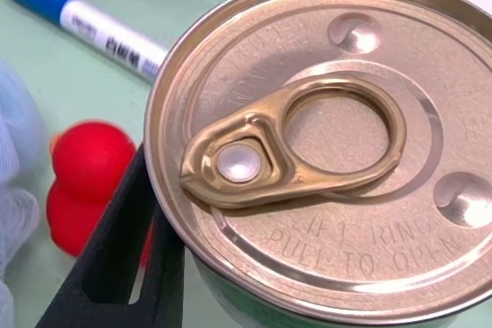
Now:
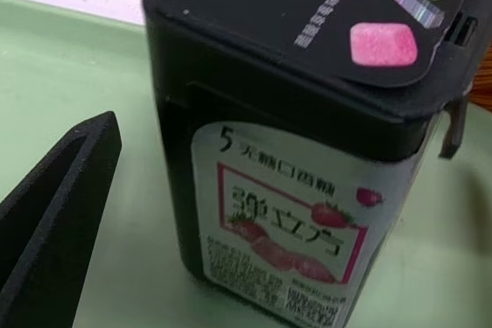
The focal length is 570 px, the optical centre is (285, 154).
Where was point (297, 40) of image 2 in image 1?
out of view
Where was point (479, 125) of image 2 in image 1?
out of view
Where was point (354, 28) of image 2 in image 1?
out of view
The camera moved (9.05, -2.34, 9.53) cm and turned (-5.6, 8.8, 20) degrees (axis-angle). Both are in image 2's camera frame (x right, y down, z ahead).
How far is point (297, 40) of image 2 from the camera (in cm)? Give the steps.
Same point in image 1: out of view, so can't triangulate
Estimated depth ≈ 7.1 cm
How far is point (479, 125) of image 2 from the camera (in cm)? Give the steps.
Same point in image 1: out of view, so can't triangulate
Estimated depth ≈ 16.0 cm
